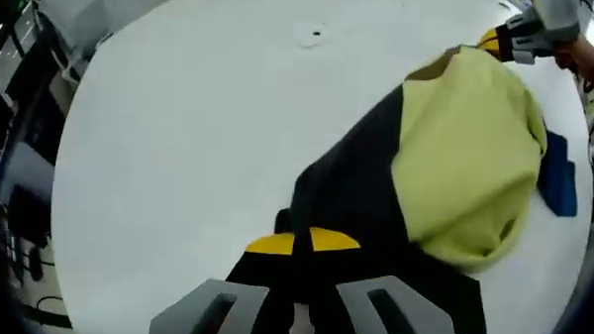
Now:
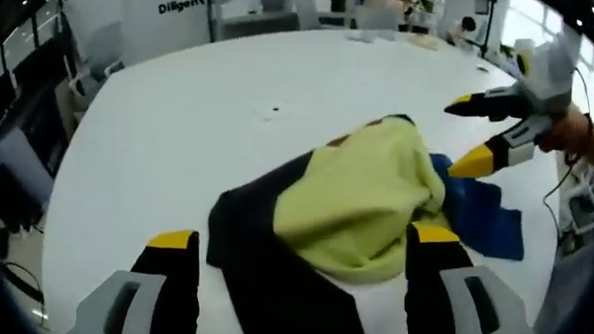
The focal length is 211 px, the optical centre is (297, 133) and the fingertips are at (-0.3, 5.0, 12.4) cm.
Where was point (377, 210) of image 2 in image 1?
[526, 174]
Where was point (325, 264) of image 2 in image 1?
[453, 255]
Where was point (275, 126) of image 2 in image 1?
[321, 54]
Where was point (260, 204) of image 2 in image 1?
[355, 184]
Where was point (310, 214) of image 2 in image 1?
[453, 191]
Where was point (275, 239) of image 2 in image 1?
[406, 234]
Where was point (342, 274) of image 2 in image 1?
[468, 264]
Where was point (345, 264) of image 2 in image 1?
[474, 251]
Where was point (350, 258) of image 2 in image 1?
[485, 242]
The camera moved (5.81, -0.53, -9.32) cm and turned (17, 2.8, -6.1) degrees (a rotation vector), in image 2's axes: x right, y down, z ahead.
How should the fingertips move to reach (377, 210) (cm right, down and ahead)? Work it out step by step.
In image 1: (526, 174)
Lens distortion: too large to triangulate
Depth by eye ≈ 15.2 cm
Right of the camera ≈ 6.4 cm
Down from the camera ≈ 6.2 cm
From the fingertips = (right, down, depth) − fingertips = (6.4, 6.2, 15.2) − (-0.3, 5.0, 12.4) = (6.7, 1.2, 2.8) cm
Would the fingertips close on that exact spot? no
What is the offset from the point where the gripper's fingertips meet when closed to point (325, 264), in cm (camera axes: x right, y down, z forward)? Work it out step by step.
In image 1: (453, 255)
Lens distortion: too large to triangulate
Depth by eye ≈ 15.7 cm
Right of the camera ≈ 2.4 cm
Down from the camera ≈ 11.4 cm
From the fingertips = (right, down, depth) − fingertips = (2.4, 11.4, 15.7) − (-0.3, 5.0, 12.4) = (2.7, 6.4, 3.3) cm
Would the fingertips close on that exact spot? no
